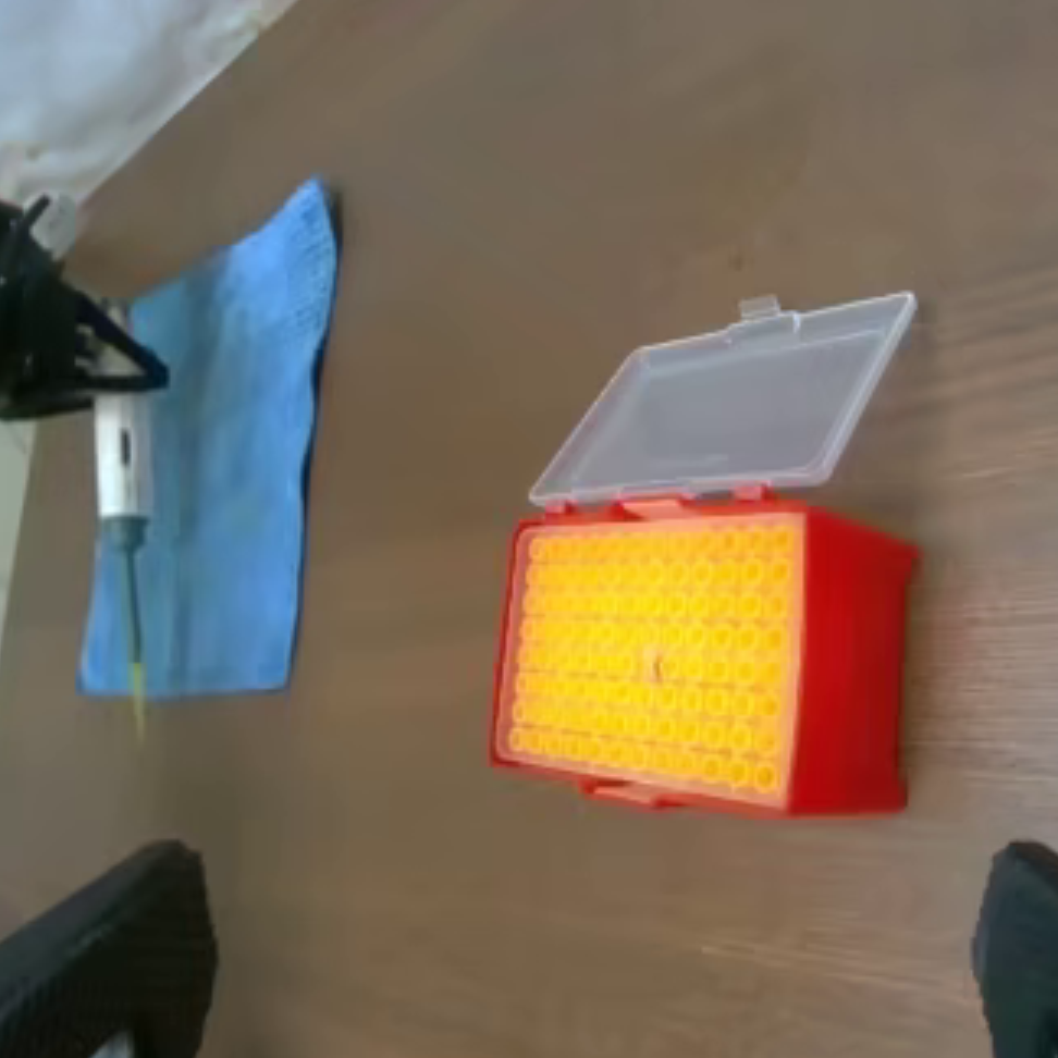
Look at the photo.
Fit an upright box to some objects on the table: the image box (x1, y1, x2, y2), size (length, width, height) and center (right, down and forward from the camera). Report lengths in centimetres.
1. red pipette tip box: [490, 294, 918, 816], [16.3, 12.1, 5.8], [5.8, 0.3, 34.4] cm

